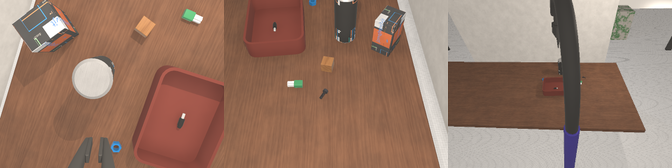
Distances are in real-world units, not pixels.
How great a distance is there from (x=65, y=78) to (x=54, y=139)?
0.438ft

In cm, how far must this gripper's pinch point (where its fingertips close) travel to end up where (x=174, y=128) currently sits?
29.2

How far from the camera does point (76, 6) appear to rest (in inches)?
13.91

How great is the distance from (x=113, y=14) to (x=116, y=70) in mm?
106

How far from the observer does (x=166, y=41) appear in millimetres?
359

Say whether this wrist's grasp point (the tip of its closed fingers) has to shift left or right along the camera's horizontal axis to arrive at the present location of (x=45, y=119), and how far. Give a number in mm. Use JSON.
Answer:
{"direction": "left", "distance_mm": 128}

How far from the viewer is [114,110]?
38.6 centimetres

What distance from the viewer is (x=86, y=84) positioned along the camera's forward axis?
241 millimetres

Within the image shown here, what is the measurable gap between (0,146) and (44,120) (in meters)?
0.12

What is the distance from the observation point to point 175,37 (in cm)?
35.7

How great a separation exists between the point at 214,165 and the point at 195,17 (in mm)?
304

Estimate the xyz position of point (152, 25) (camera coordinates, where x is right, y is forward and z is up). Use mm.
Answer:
(71, 330, 101)

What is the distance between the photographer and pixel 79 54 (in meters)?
0.37

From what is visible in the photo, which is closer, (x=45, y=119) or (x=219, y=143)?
(x=219, y=143)

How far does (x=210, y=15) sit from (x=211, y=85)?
131mm

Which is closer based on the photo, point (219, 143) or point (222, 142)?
point (219, 143)

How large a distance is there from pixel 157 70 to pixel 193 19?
0.11 m

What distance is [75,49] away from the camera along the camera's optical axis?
1.204 feet

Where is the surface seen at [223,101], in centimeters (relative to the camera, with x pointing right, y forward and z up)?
(21.3, 36.3, -3.3)

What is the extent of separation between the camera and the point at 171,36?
0.36 metres

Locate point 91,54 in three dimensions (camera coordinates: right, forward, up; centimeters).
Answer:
(-4.0, 36.7, 5.8)

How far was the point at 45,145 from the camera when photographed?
0.40m

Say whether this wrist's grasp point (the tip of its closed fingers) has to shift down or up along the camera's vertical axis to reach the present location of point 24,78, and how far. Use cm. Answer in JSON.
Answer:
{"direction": "up", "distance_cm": 5.1}

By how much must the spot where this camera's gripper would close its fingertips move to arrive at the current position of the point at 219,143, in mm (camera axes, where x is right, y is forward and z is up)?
(205, 209, -68)
